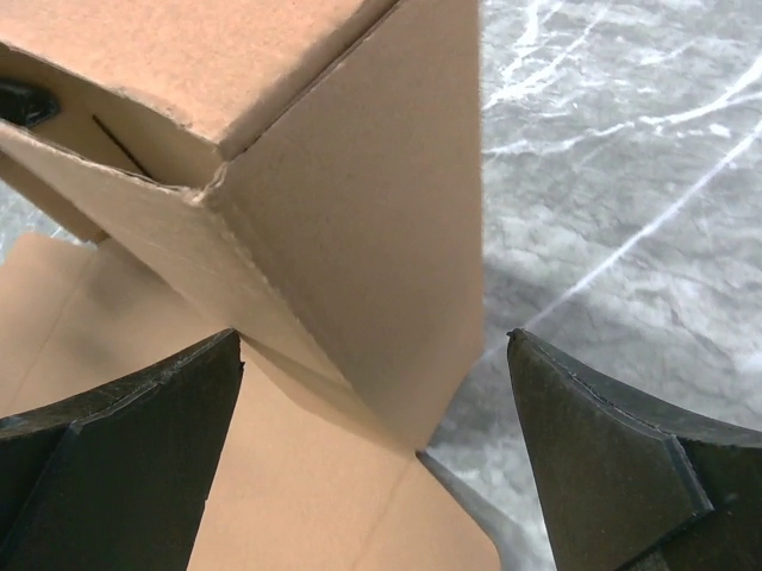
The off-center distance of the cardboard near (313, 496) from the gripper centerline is 1.3 inches to the left.
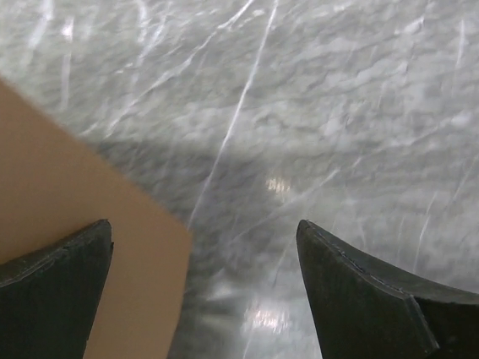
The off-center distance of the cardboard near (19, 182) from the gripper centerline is 2.5 inches to the left.
